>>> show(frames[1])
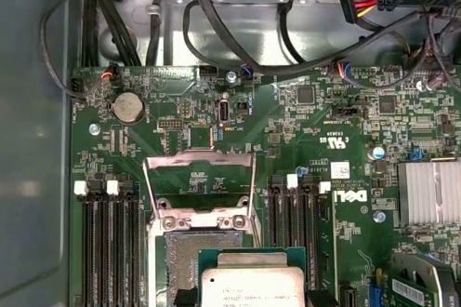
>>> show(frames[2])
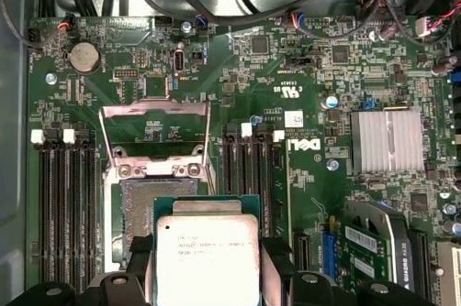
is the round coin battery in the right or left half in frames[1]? Left.
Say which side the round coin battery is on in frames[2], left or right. Left.
